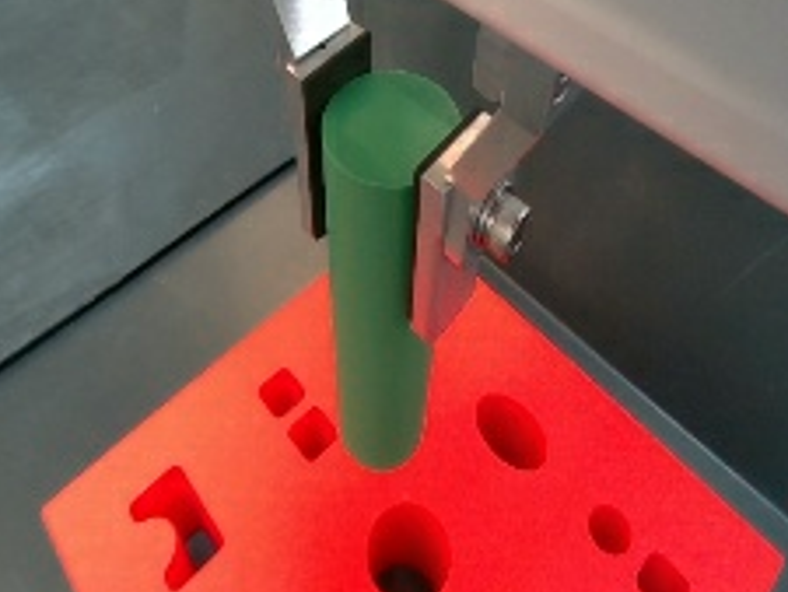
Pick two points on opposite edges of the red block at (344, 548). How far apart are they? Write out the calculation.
Actual size ≈ 30.2 cm
Edges: (57, 548), (772, 548)
Size in pixels = 772 − 57 = 715 px
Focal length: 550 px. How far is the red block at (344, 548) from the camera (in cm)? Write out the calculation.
Depth = focal length × actual size ÷ size in pixels = 550 × 30.2 ÷ 715 = 23.2 cm
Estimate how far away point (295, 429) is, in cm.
26.2
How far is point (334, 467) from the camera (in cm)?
24.9
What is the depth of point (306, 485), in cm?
24.5
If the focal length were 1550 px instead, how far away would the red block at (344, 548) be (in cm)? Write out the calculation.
Depth = focal length × actual size ÷ size in pixels = 1550 × 30.2 ÷ 715 = 65.5 cm
